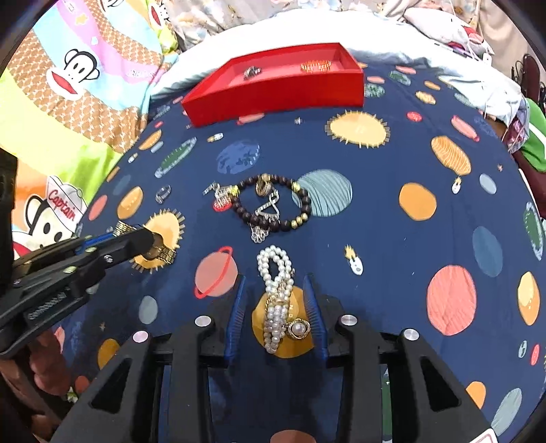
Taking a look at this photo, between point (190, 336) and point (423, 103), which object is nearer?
point (190, 336)

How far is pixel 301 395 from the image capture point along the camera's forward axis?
0.316ft

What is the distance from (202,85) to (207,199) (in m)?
0.231

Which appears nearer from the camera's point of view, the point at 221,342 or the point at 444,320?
the point at 221,342

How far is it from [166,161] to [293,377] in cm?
28.3

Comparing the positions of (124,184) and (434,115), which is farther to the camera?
(124,184)

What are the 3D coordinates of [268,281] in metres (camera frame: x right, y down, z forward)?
(-0.004, 0.033, 0.134)

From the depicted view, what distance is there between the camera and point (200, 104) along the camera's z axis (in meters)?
0.237

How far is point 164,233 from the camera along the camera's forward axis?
18.5 centimetres

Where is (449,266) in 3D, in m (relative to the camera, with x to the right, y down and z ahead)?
(0.124, 0.026, 0.109)

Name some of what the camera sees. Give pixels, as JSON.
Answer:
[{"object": "pearl bracelet", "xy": [275, 289]}]

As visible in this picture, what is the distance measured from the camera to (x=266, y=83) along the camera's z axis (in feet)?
0.676

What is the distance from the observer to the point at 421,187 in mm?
144

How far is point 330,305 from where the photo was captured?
9.1 cm

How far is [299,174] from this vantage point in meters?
0.180

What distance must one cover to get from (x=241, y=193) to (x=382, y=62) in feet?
1.468

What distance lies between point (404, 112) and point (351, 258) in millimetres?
211

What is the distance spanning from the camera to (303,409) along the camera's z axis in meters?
0.091
